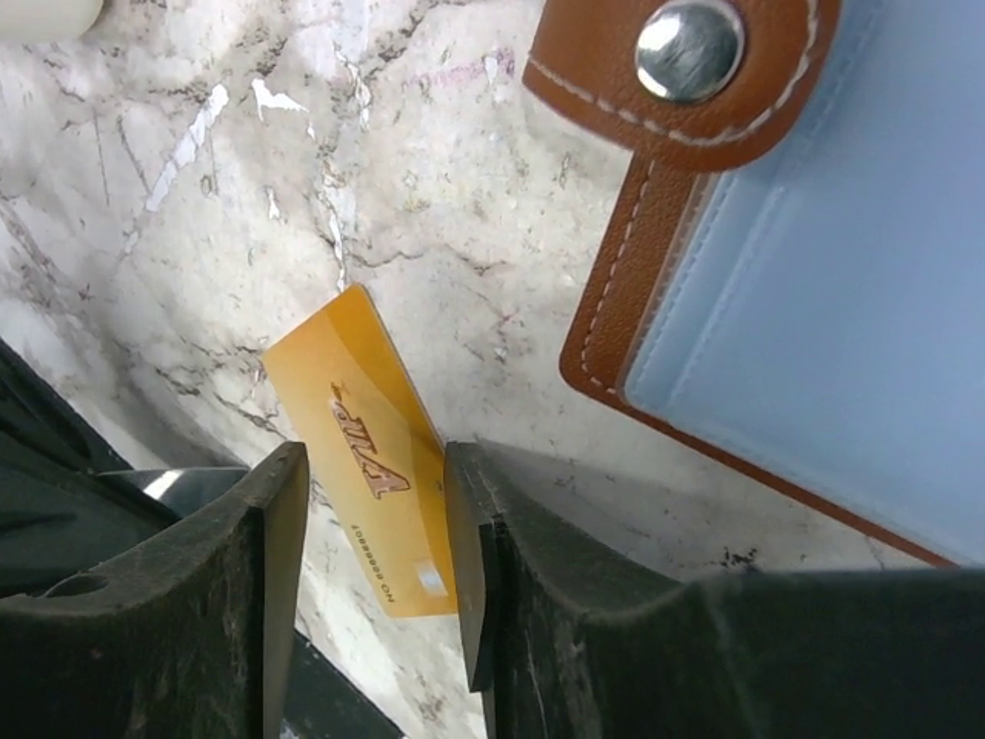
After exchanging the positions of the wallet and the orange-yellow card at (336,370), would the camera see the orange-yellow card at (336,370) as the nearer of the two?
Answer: yes
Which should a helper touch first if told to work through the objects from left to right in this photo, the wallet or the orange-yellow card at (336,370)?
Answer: the orange-yellow card
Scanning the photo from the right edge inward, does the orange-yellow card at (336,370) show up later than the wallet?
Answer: yes
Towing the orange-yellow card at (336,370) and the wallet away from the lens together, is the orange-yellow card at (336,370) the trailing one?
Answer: no
